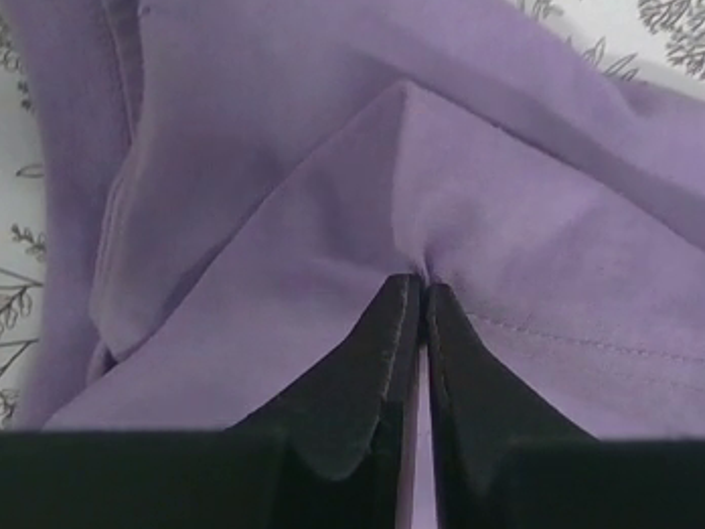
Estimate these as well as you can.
Depth reading at the fabric located at (604,234)? A rough figure will do. Answer: approximately 18cm
Does the spot at (477,406) lie farther from the camera than the spot at (560,321)? (yes/no) Answer: no
From this vantage point, how far off is the spot at (126,240)? A rough figure will do. Answer: approximately 16cm
How far from the camera would you say the spot at (122,479) is? A rough figure will do. Answer: approximately 3cm
